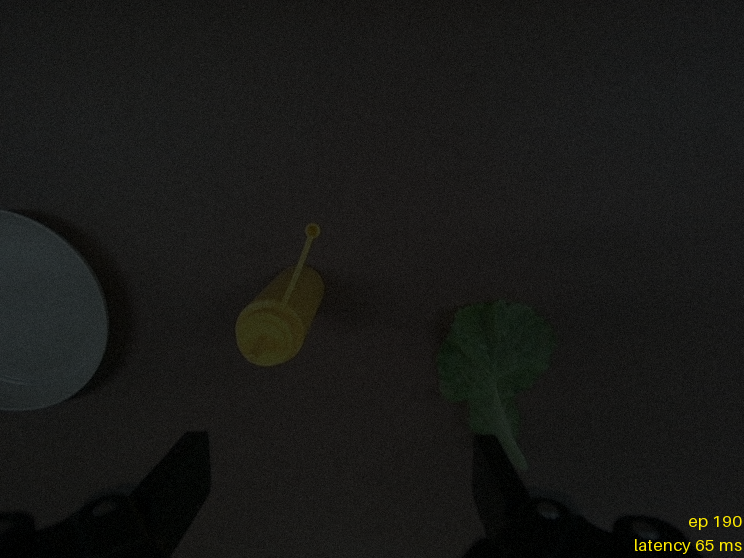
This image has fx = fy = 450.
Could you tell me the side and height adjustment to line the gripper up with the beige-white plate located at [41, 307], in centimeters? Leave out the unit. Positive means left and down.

[+31.6, -0.2]

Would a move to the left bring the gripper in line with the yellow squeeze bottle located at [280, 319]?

Yes

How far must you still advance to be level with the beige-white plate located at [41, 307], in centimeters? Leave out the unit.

28.1

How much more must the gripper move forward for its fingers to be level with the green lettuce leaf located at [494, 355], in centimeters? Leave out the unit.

27.3

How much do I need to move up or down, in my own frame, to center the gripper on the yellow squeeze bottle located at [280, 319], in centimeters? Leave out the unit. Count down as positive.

-1.8

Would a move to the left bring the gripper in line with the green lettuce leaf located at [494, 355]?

No

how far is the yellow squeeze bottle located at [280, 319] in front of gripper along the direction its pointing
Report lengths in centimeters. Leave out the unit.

13.8

